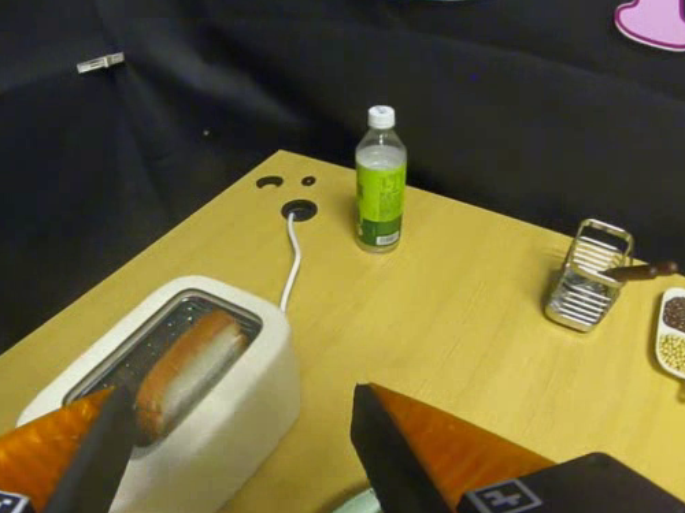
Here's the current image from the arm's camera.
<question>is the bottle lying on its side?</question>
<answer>No, it's upright.</answer>
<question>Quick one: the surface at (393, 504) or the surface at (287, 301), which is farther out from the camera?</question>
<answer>I think the surface at (287, 301).</answer>
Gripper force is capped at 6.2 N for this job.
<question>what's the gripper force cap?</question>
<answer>The gripper force cap is 6.2 N.</answer>
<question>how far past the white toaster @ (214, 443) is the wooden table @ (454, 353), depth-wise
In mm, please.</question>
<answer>Approximately 218 mm.</answer>
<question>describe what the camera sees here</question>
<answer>A wrist-camera view of a light wooden table against dark cloth, with kitchen items on it and orange and black gripper fingers at the bottom.</answer>
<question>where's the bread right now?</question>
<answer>The bread is in the slot of the white toaster.</answer>
